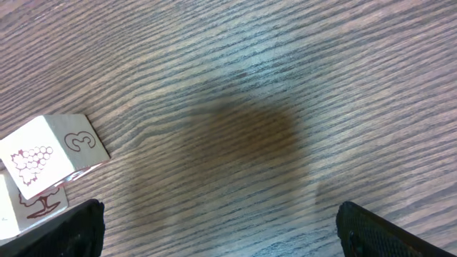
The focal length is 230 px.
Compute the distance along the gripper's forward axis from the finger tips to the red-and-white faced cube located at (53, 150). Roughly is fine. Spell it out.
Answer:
two centimetres
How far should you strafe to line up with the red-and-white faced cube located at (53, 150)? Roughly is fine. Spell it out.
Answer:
left by eight centimetres
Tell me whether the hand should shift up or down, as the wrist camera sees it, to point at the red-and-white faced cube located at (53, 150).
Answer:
up
